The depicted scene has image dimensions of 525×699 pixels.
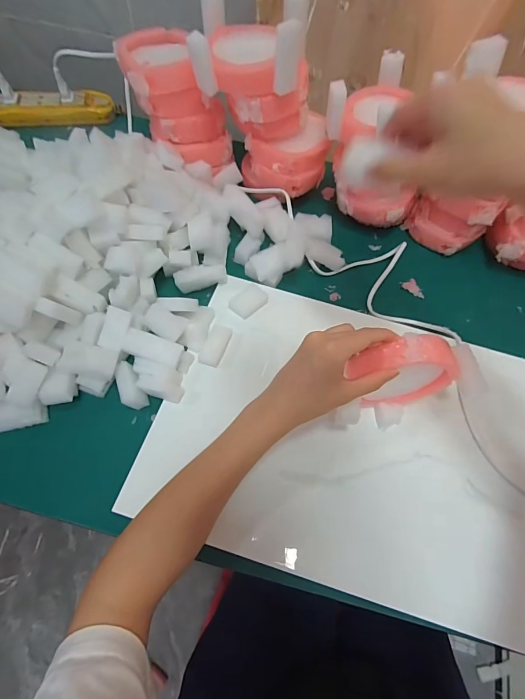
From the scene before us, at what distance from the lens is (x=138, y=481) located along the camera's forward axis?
34.3 cm

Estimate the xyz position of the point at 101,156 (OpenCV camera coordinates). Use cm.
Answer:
(-18.1, -21.5, 43.1)

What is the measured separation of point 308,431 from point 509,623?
0.804 ft

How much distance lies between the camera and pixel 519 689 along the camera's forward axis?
32.49 inches

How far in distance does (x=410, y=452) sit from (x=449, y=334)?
0.520 ft

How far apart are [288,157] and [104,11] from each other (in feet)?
1.501

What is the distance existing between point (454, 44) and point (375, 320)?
39.1 centimetres

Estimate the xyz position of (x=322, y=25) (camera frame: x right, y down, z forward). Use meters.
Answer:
(0.091, -0.477, 0.578)

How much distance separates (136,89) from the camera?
0.448 metres

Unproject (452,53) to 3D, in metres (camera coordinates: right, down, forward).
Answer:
(0.257, -0.396, 0.519)

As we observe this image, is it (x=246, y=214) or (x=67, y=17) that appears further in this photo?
(x=67, y=17)

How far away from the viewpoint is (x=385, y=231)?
53.2 centimetres

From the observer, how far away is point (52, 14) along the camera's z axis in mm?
706

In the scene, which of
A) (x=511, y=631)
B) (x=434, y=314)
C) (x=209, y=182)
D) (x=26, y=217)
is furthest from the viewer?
(x=209, y=182)

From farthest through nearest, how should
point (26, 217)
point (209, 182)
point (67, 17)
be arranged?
point (67, 17) > point (209, 182) > point (26, 217)

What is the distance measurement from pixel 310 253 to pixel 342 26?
0.366 metres

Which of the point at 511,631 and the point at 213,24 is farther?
the point at 213,24

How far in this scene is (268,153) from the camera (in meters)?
0.491

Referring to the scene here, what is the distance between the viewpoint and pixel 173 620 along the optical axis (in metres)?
0.877

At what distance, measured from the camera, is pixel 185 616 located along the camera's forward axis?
0.874 metres

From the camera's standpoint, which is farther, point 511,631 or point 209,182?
point 209,182

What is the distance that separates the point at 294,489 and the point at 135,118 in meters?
0.553

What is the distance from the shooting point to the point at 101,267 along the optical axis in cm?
41.3
